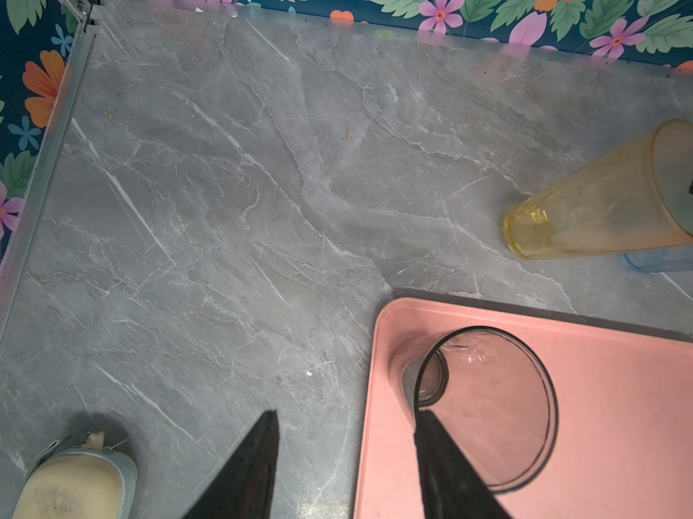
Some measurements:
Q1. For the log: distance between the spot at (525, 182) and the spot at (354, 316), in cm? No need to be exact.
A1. 26 cm

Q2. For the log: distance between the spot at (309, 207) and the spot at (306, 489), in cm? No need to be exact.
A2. 26 cm

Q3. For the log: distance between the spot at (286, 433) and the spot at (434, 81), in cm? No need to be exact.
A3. 42 cm

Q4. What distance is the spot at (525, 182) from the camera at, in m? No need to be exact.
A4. 0.35 m

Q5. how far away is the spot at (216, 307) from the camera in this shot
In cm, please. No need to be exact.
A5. 30 cm

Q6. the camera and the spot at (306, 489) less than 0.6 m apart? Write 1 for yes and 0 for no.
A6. 1

